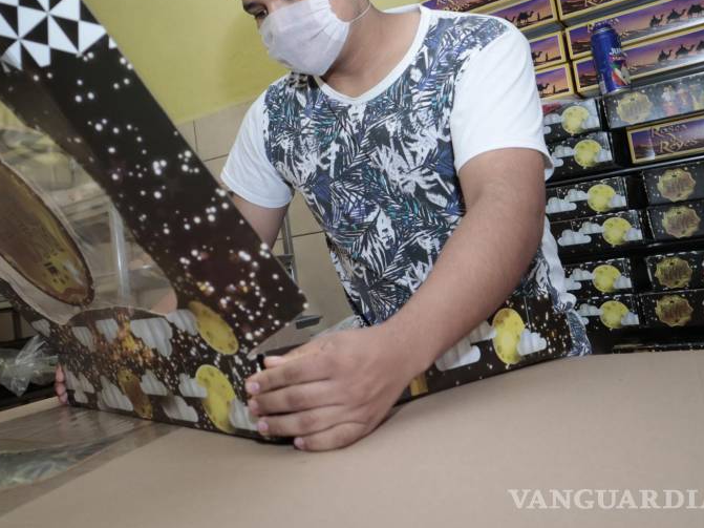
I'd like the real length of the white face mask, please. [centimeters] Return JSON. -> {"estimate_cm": 18.0}
